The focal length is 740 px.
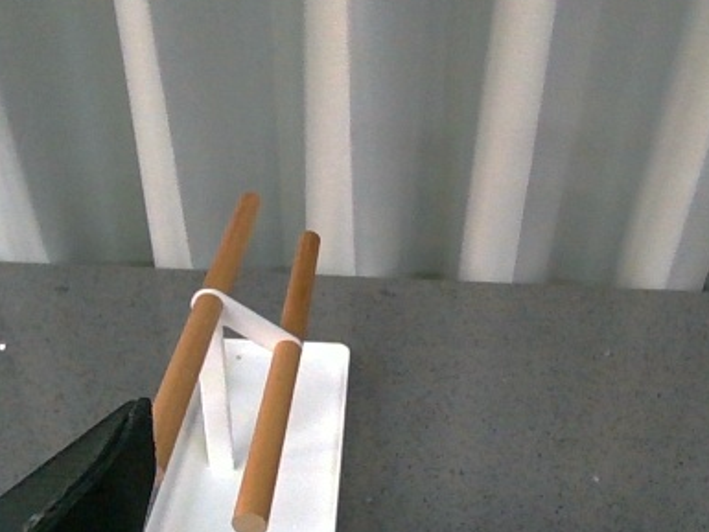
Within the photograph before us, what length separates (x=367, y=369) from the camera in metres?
0.570

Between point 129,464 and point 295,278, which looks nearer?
point 129,464

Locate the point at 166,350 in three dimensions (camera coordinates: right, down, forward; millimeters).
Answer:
(-146, 66, 580)

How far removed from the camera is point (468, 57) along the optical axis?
597mm

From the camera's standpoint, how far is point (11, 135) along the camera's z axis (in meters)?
0.623

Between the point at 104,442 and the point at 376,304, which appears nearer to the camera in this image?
the point at 104,442

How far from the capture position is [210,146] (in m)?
0.635

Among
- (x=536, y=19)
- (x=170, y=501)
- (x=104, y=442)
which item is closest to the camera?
(x=104, y=442)

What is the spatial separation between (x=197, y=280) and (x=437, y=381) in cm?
24.6

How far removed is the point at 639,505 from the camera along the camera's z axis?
45.3cm

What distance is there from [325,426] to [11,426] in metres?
0.213

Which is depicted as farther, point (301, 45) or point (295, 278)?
point (301, 45)

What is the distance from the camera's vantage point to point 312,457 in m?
0.481

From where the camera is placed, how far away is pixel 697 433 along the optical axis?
1.673ft

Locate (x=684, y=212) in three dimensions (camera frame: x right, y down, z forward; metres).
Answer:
(0.288, -0.047, 0.631)

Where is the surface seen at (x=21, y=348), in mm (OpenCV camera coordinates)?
(-260, 65, 581)

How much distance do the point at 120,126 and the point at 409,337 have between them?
30.9 cm

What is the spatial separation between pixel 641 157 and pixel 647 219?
0.198 ft

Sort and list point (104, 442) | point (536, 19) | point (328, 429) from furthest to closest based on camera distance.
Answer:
point (536, 19)
point (328, 429)
point (104, 442)

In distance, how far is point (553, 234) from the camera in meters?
0.669

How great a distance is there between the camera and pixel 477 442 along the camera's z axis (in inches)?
19.65

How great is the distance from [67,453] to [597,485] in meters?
0.443

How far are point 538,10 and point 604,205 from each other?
0.662 ft
